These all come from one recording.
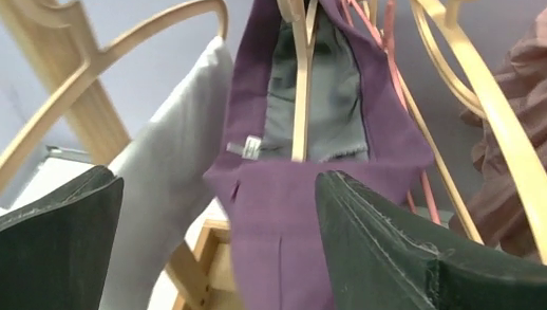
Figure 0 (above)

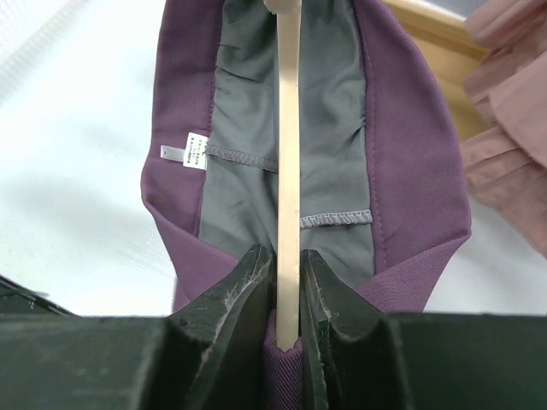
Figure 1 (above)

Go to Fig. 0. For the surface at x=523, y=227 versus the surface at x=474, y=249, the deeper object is the surface at x=523, y=227.
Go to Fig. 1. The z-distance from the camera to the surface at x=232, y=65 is 23.7 cm.
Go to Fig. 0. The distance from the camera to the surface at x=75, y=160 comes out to 97.4 cm.
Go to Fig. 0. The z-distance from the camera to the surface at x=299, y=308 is 24.1 cm.
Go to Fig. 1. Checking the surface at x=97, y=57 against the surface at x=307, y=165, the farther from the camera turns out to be the surface at x=97, y=57.
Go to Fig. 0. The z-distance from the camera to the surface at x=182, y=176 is 49.1 cm.
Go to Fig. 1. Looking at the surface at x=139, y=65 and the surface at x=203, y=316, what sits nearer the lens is the surface at x=203, y=316.
